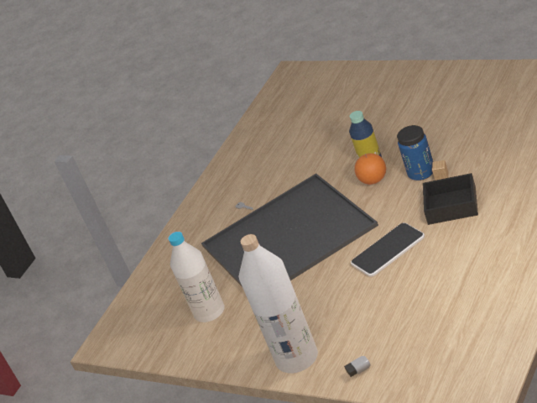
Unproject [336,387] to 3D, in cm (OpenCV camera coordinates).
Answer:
(12.8, 35.3, 245.0)

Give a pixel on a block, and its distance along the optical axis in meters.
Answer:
(440, 170), 2.816 meters

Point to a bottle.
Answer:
(362, 135)

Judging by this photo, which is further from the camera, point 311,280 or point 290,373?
point 311,280

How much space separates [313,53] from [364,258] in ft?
8.585

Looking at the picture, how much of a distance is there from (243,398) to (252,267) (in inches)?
59.17

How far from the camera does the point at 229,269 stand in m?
2.810

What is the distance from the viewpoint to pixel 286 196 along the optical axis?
2.965m

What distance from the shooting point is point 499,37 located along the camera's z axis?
4895mm

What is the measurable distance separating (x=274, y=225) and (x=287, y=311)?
49.2cm

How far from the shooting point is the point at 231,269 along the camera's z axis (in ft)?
9.255

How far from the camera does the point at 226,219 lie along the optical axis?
297.3 centimetres

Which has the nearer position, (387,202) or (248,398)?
(387,202)

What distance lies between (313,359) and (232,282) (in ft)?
1.127

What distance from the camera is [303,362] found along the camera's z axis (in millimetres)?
2502

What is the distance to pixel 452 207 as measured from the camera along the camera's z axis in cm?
270.5

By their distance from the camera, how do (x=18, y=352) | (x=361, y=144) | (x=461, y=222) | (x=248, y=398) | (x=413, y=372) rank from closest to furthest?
(x=413, y=372)
(x=461, y=222)
(x=361, y=144)
(x=248, y=398)
(x=18, y=352)

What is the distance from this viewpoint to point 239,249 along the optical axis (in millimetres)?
2865

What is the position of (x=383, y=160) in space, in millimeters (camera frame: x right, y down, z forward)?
(256, -91, 2885)
